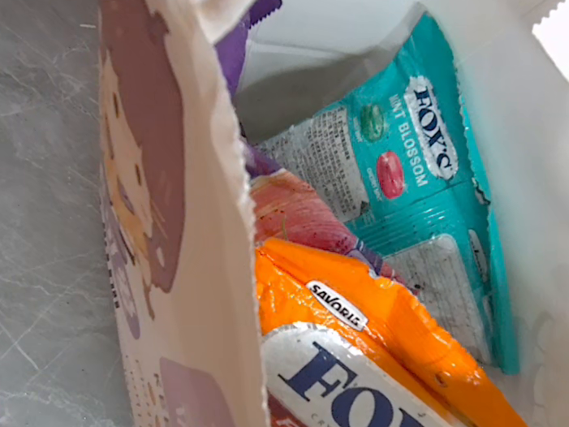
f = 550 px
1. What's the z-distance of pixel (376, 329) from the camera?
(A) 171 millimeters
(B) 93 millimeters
A
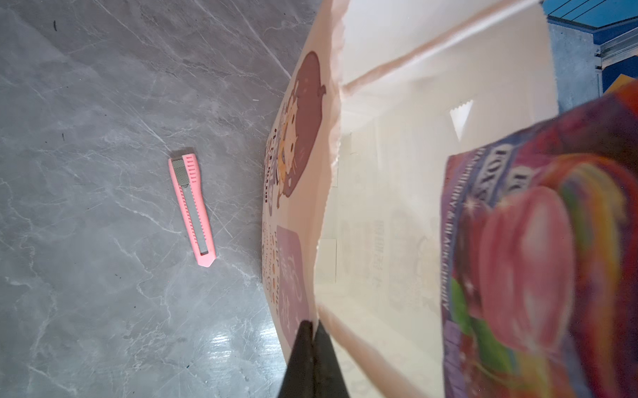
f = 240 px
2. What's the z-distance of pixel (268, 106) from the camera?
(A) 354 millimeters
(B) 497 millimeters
A
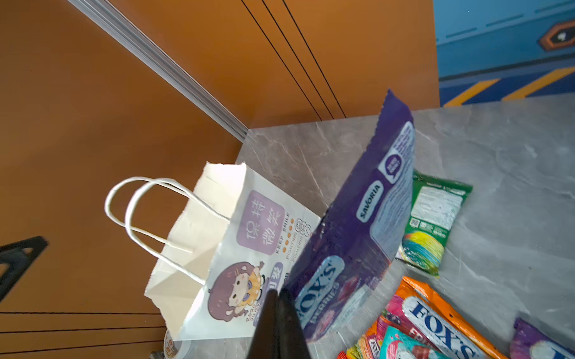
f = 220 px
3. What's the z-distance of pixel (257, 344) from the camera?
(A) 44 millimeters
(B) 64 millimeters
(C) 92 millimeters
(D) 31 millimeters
B
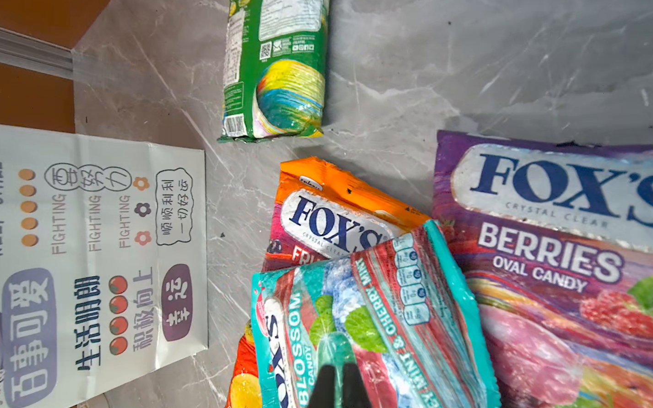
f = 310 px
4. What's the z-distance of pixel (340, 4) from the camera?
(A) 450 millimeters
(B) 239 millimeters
B
